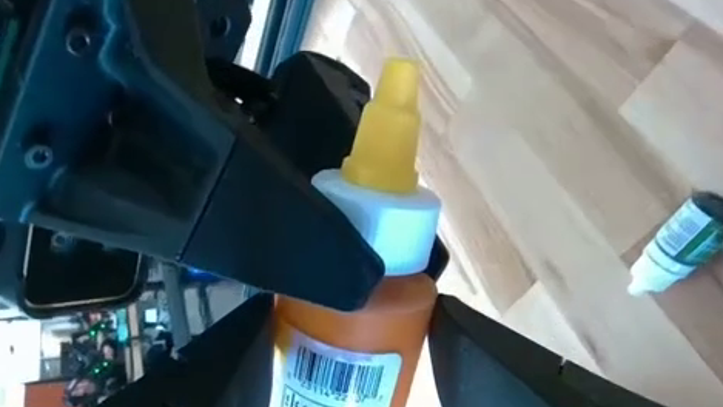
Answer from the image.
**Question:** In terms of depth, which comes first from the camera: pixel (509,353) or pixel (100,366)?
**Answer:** pixel (509,353)

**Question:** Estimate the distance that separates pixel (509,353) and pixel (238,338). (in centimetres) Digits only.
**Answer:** 4.3

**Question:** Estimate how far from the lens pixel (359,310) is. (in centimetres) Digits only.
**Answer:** 8.6

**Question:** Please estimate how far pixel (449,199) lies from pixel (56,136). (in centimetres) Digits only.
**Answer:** 27.4

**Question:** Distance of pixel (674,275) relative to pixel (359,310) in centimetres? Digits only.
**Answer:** 16.7

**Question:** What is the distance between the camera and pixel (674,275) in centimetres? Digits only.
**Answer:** 20.2

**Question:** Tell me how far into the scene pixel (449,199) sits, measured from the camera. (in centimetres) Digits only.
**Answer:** 33.8

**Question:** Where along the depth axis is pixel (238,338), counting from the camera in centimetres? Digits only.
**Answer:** 7.8

